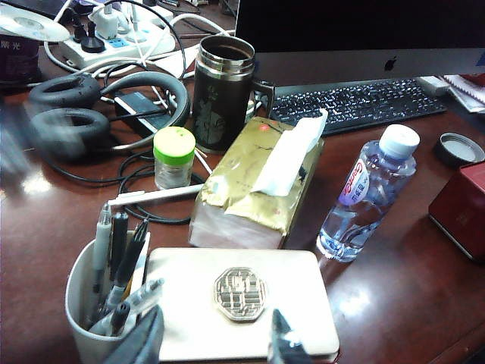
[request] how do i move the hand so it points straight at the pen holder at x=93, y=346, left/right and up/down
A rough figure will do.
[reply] 10 cm left, 14 cm down
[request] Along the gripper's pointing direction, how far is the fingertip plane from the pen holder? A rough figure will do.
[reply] Roughly 8 cm
